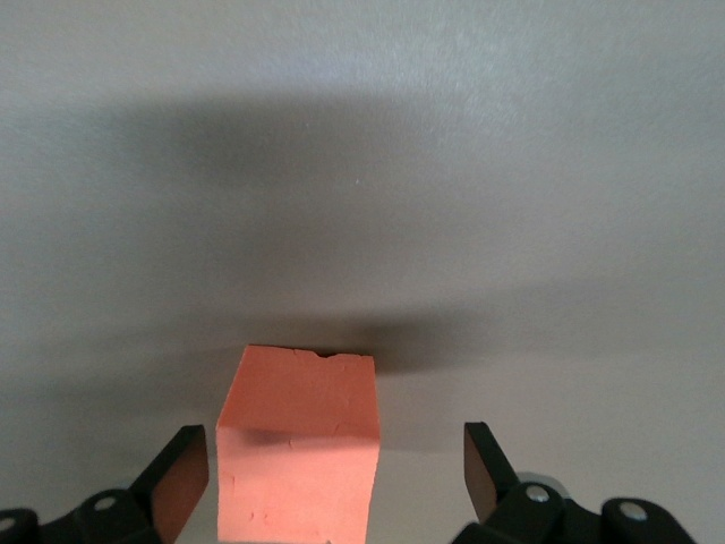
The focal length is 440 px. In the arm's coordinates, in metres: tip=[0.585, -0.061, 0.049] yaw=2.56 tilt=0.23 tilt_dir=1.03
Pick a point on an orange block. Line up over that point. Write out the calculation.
Orange block: pixel (297, 444)
Where the gripper would land: (337, 423)
Error right in the image ≈ -0.015 m
Error up in the image ≈ -0.003 m
Image right, in the arm's axes = (cos(yaw), sin(yaw)) = (cos(2.56), sin(2.56)) = (-0.836, 0.549)
Image up, in the arm's axes = (-sin(yaw), cos(yaw)) = (-0.549, -0.836)
Move = error right × image right + error up × image up = -0.015 × (-0.836, 0.549) + (-0.003) × (-0.549, -0.836) = (0.014, -0.006) m
Goal = tip + move = (0.585, -0.061) + (0.014, -0.006) = (0.599, -0.067) m
Length of the move = √(0.014² + (-0.006)²) = 0.015 m
Lined up already (within 0.02 m)? 0.015 < 0.02, so yes
